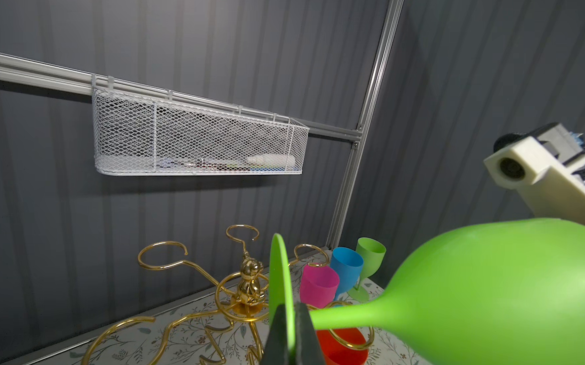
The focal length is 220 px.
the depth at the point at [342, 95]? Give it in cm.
75.9 cm
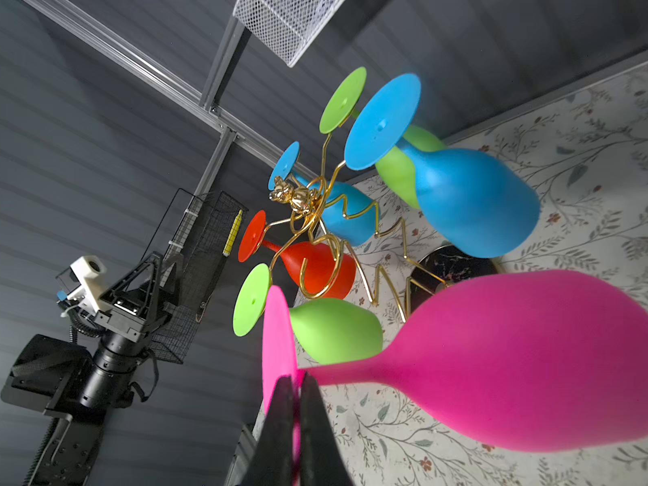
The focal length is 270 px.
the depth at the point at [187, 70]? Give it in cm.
66.8 cm
